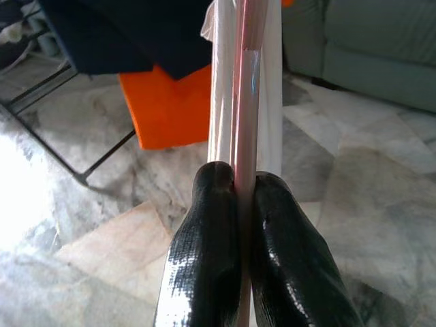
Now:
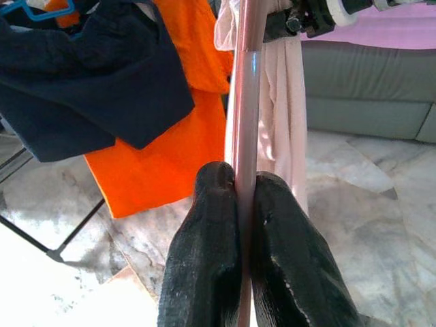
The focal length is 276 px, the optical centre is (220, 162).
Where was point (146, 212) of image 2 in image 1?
[172, 152]
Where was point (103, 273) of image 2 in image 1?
[124, 203]
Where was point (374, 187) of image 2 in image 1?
[417, 167]
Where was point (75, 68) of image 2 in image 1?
out of view
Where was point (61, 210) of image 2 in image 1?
[90, 138]
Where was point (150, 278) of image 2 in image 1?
[169, 216]
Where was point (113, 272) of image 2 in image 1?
[134, 204]
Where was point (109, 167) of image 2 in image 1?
[142, 99]
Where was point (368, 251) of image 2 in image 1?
[396, 230]
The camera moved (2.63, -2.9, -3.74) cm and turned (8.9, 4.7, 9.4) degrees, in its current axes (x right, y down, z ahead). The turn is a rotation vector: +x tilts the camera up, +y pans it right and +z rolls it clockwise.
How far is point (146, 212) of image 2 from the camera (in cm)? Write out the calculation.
In image 1: (172, 152)
Lens distortion: small
With the camera's turn undone = (172, 152) rotated by (-8.9, -4.7, -9.4) degrees = (150, 205)
Parallax in y = 205 - 212 = -7 px, too small to triangulate
Depth ≈ 102.3 cm
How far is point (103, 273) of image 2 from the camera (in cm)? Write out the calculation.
In image 1: (124, 203)
Lens distortion: small
With the camera's turn undone = (124, 203) rotated by (-8.9, -4.7, -9.4) degrees = (106, 269)
Parallax in y = 269 - 273 = -4 px, too small to triangulate
Depth ≈ 87.7 cm
